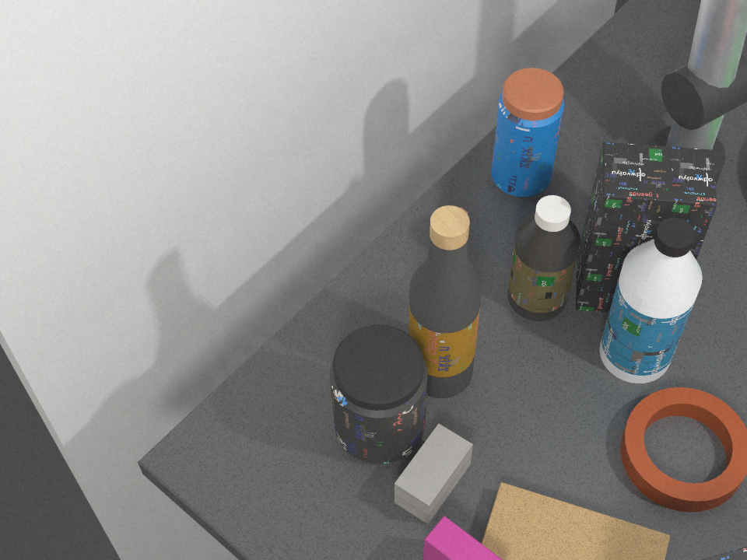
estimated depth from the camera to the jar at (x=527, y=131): 109.8cm
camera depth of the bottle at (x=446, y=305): 93.8cm
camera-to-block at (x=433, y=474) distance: 97.6cm
